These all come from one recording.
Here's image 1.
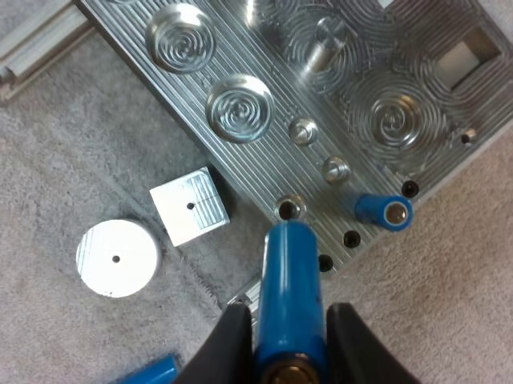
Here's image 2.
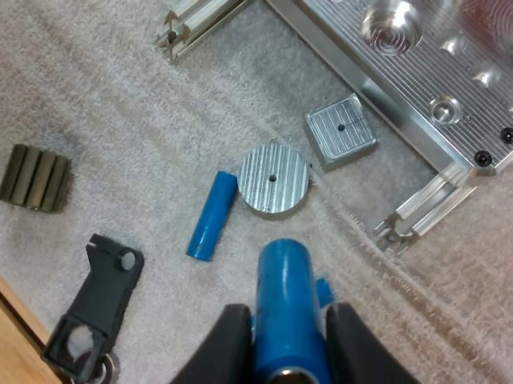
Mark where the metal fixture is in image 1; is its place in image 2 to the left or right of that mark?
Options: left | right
right
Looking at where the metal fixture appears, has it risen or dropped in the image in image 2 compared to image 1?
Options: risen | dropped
risen
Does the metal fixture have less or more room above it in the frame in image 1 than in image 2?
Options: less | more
more
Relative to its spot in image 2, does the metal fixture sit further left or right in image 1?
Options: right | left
left
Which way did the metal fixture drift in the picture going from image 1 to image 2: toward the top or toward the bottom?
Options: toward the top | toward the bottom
toward the top
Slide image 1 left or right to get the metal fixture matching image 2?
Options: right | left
right
